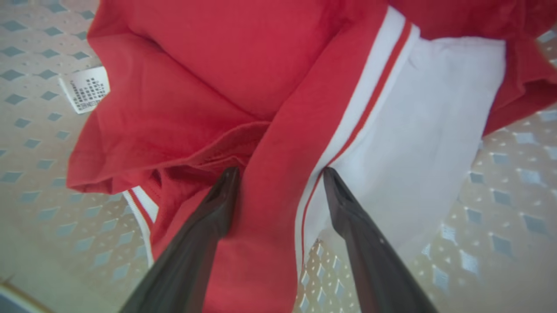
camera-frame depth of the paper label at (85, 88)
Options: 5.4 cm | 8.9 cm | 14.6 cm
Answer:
14.6 cm
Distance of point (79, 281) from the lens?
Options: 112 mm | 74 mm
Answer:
112 mm
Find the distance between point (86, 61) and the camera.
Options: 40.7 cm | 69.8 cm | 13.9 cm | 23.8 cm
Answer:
13.9 cm
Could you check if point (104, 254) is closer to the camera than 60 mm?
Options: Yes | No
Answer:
No
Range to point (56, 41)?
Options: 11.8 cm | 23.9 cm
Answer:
11.8 cm
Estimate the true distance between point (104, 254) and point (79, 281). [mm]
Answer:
18 mm.
